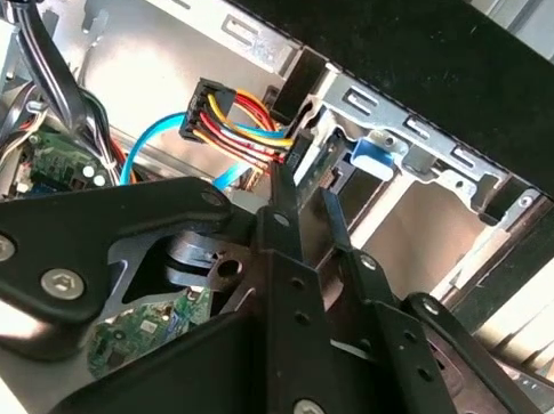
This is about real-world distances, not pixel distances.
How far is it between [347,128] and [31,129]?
23.1cm

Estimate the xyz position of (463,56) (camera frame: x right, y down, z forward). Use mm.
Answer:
(60, -48, 148)

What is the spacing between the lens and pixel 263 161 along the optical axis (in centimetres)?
17.7

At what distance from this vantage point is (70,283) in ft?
0.23

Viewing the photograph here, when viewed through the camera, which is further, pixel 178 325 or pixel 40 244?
pixel 178 325

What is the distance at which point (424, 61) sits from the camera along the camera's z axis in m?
0.15

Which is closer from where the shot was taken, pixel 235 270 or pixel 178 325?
pixel 235 270

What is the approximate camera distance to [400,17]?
5.62 inches

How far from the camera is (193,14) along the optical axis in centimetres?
14.5

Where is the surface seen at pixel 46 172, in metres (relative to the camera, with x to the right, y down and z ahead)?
(-0.172, -0.026, 0.332)

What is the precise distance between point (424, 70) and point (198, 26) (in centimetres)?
7.4

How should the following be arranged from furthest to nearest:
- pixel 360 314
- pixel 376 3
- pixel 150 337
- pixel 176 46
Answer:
pixel 150 337 → pixel 176 46 → pixel 376 3 → pixel 360 314

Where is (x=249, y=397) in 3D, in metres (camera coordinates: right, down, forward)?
(-0.004, 0.030, 0.070)

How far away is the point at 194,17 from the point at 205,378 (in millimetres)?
117

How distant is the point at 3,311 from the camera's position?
6.3cm

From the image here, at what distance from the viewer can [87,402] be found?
0.191ft

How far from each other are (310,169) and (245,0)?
2.99 inches

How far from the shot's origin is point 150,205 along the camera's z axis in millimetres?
97

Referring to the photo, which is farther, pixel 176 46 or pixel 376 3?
pixel 176 46

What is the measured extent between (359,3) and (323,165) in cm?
7.1

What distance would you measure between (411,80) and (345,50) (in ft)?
0.08

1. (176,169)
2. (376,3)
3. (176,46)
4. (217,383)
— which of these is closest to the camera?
(217,383)

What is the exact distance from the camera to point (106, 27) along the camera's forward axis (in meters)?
0.30
